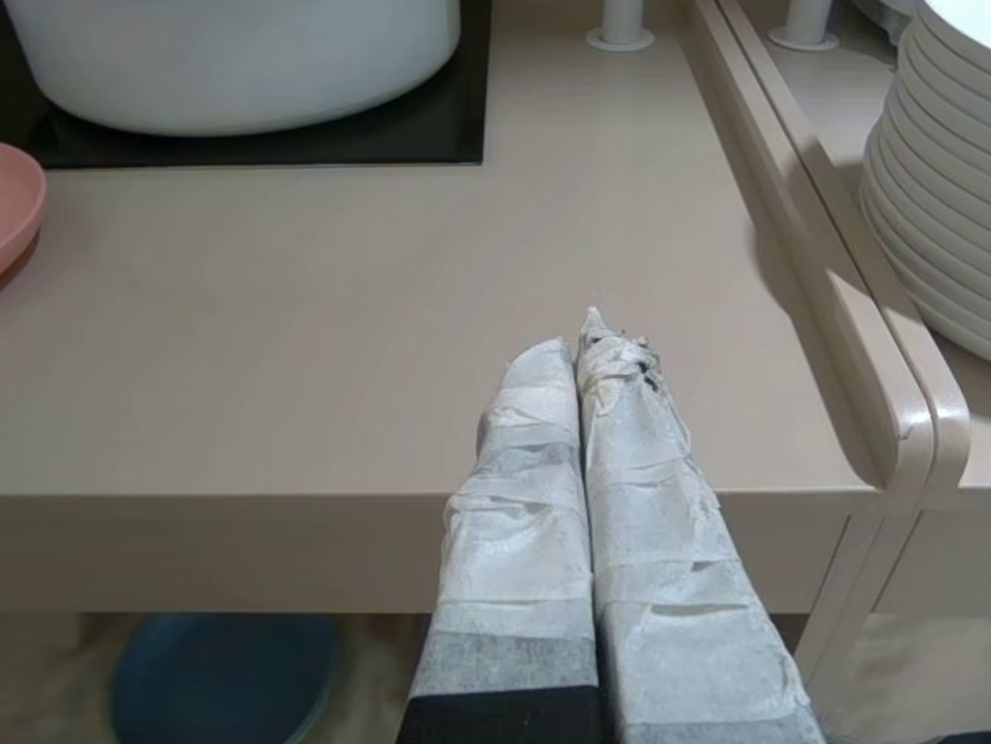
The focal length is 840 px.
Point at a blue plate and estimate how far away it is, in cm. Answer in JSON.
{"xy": [220, 696], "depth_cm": 66.3}
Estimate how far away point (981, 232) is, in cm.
33.0
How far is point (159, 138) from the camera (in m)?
0.517
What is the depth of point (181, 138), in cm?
51.7
